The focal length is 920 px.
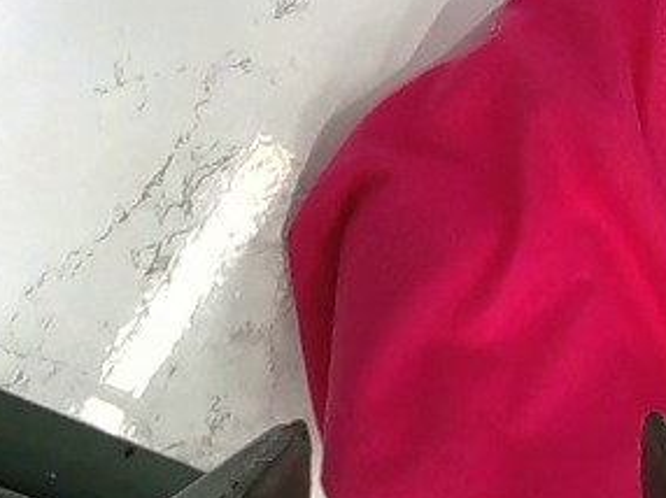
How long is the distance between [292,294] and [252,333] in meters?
0.018

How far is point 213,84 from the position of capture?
0.914 ft

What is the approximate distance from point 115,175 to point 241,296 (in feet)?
0.178

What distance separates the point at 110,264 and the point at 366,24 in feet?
0.347

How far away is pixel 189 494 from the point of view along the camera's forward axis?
112 millimetres

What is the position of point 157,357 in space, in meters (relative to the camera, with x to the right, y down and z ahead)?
(-0.055, 0.035, 0.299)

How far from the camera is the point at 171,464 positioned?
12.37 inches

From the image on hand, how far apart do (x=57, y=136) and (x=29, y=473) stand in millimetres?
109

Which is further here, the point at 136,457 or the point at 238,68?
the point at 136,457

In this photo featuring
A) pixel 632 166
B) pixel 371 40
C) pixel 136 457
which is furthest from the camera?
pixel 136 457

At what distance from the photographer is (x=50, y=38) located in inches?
10.30

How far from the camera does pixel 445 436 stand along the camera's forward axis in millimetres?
271

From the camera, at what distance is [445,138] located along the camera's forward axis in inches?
10.97

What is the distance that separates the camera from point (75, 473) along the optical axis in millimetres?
306

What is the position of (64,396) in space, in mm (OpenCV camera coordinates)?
(-81, 46, 293)

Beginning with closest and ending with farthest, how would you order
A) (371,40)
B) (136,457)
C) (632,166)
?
(632,166) → (371,40) → (136,457)

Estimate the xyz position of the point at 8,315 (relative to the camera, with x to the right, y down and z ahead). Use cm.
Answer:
(-9.3, 2.0, 28.1)

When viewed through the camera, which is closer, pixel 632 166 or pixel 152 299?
pixel 632 166

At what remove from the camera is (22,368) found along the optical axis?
287 millimetres

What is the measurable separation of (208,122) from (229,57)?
0.020m

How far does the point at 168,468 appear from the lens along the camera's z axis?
0.315m

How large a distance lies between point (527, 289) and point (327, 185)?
6.9cm
